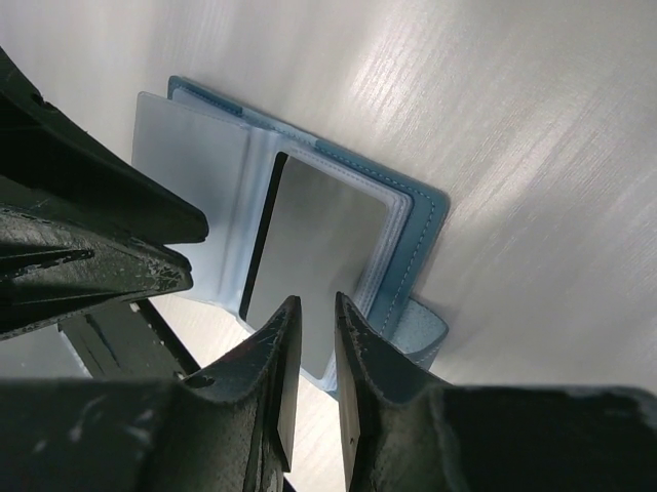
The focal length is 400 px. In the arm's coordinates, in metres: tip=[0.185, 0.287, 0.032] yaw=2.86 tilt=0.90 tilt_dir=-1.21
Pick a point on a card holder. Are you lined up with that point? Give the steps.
Card holder: pixel (210, 149)
Where the gripper would land if it went straight down: (339, 294)
Error right in the image ~ -0.073 m
Error up in the image ~ 0.058 m
Image right, in the arm's axes = (cos(yaw), sin(yaw)) = (cos(2.86), sin(2.86)) = (-0.961, 0.278)
Image up, in the arm's axes = (-sin(yaw), cos(yaw)) = (-0.278, -0.961)
Move = error right * image right + error up * image up = -0.073 * (-0.961, 0.278) + 0.058 * (-0.278, -0.961) = (0.054, -0.076) m
Target = tip + move = (0.185, 0.287) + (0.054, -0.076) = (0.239, 0.211) m
Length of the move = sqrt(0.054**2 + (-0.076)**2) = 0.093 m
Lined up (within 0.02 m)? 0.093 >= 0.02, so no
